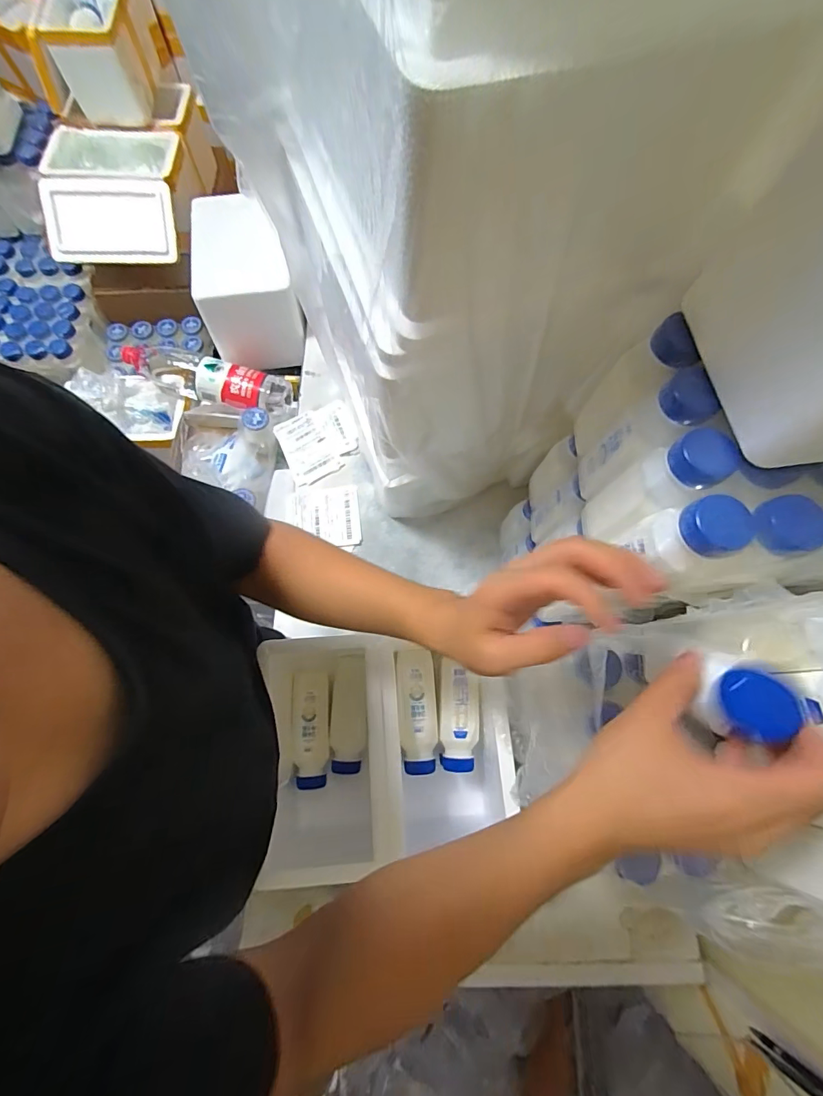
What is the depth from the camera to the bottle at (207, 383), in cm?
86.8
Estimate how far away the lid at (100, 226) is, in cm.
90.2
